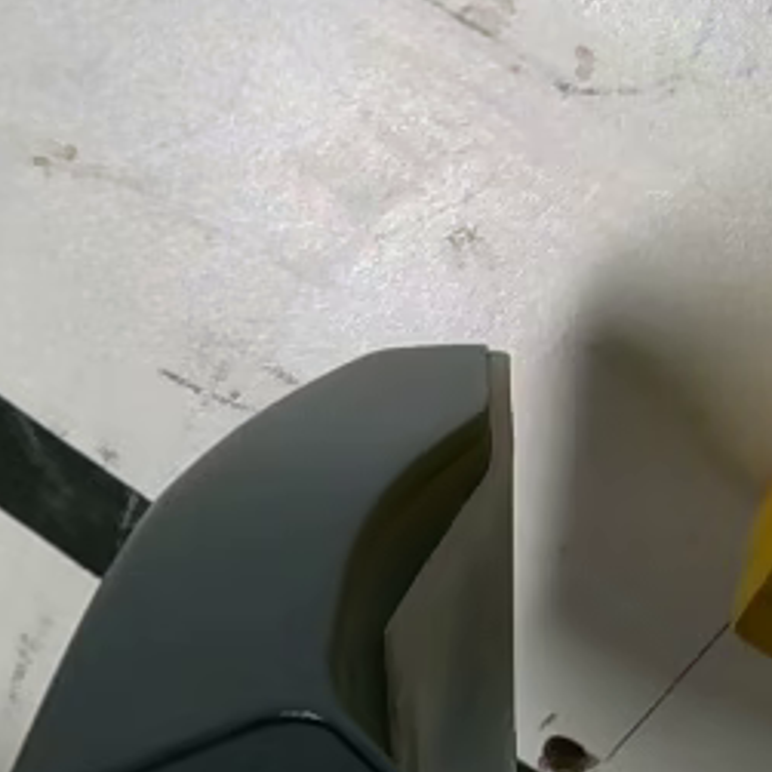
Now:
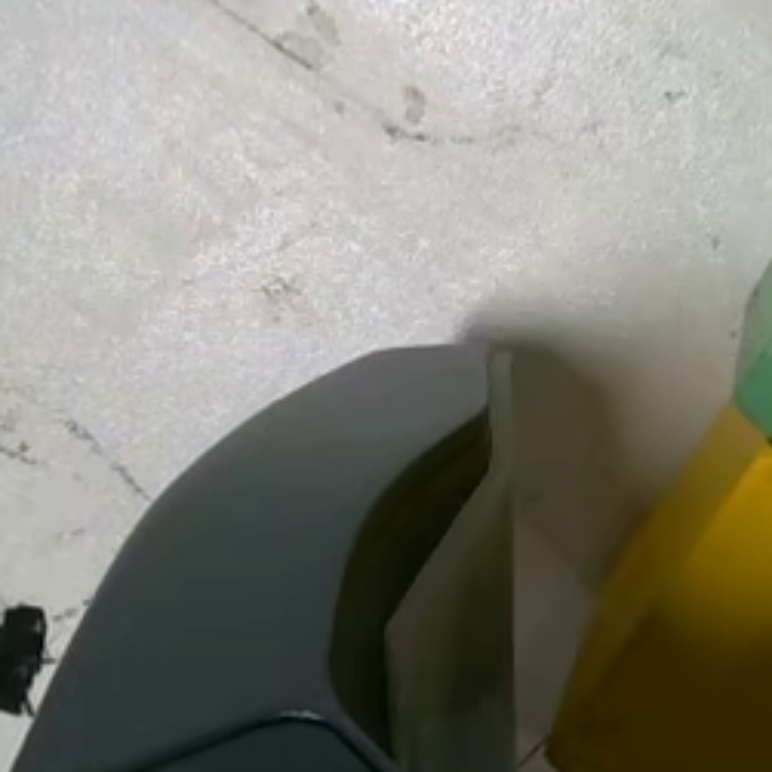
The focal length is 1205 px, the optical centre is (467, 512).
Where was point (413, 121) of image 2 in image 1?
[583, 77]
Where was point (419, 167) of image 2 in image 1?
[590, 118]
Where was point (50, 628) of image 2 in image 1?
hidden
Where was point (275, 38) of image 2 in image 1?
[457, 11]
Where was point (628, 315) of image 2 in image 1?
out of view
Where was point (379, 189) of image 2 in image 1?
[554, 140]
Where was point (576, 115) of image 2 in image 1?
[732, 61]
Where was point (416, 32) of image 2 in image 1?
out of view
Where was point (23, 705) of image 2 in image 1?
hidden
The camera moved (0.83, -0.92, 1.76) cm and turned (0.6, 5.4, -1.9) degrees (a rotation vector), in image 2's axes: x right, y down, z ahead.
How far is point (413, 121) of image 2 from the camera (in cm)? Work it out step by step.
Match in image 1: (583, 77)
Lens distortion: small
Without the rotation = (583, 77) rotated by (-0.6, -5.4, 1.9) degrees = (483, 96)
Shift in x = 483 − 413 = 70 px
Pixels from centre = 483 − 467 = 16 px
Depth = (focal length × move right − pixels from centre × move ahead) ÷ shift = (1205 × 0.83 − 16 × 1.76) ÷ 70 = (1000.15 − 28.16) ÷ 70 = 971.99 ÷ 70 = 13.9 cm
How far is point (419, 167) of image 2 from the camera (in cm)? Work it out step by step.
Match in image 1: (590, 118)
Lens distortion: small
Without the rotation = (590, 118) rotated by (-0.6, -5.4, 1.9) degrees = (488, 136)
Shift in x = 488 − 419 = 69 px
Pixels from centre = 488 − 467 = 21 px
Depth = (focal length × move right − pixels from centre × move ahead) ÷ shift = (1205 × 0.83 − 21 × 1.76) ÷ 69 = (1000.15 − 36.96) ÷ 69 = 963.19 ÷ 69 = 14.0 cm
